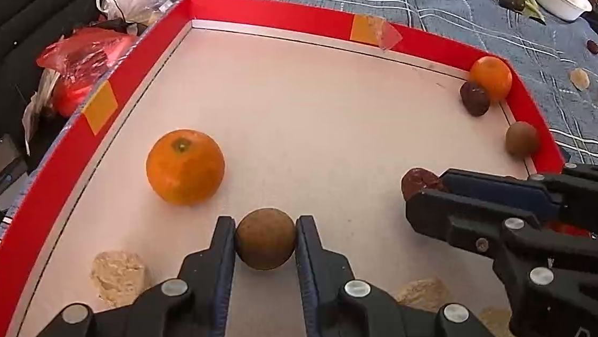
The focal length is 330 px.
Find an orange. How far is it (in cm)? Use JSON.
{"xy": [185, 167], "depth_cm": 12.2}
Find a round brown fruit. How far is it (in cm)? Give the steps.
Pixel: (265, 239)
Endpoints: (266, 208), (266, 270)
Size in the image = 270 − 208 = 62 px
Actual size ≈ 2.2 cm
Distance from the camera = focal length × actual size ÷ size in the image = 330 × 2.2 ÷ 62 = 11.7 cm
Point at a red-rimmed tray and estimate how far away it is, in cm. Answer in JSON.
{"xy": [267, 17], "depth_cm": 22.9}
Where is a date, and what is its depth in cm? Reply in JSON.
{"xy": [418, 180], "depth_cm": 12.7}
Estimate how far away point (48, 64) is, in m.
0.548
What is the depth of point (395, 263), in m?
0.124
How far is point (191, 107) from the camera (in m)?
0.179
